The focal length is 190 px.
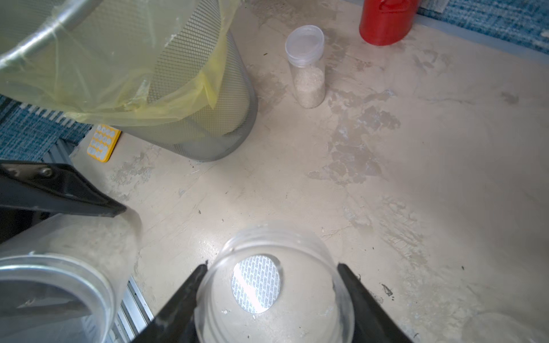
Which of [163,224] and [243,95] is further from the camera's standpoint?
[163,224]

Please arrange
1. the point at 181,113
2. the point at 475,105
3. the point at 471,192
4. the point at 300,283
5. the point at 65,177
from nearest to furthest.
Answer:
the point at 300,283 < the point at 65,177 < the point at 181,113 < the point at 471,192 < the point at 475,105

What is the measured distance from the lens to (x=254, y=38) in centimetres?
46.8

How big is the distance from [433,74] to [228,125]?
0.36m

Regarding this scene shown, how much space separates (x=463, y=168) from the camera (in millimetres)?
283

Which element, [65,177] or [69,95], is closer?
[65,177]

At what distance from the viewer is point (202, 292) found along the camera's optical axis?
0.09 m

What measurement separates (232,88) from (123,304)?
1.429 ft

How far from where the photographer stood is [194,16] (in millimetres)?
175

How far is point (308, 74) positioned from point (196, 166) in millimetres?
281

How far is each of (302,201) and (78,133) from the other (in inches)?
28.98

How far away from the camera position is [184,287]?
78mm

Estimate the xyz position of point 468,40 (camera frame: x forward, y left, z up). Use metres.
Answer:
(0.330, -0.339, 0.206)

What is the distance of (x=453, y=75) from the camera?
1.055 ft

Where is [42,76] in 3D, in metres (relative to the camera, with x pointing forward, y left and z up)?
(0.153, 0.182, 0.069)

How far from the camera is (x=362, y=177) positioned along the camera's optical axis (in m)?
0.32

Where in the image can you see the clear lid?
(308, 246)

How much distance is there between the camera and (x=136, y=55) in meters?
0.17
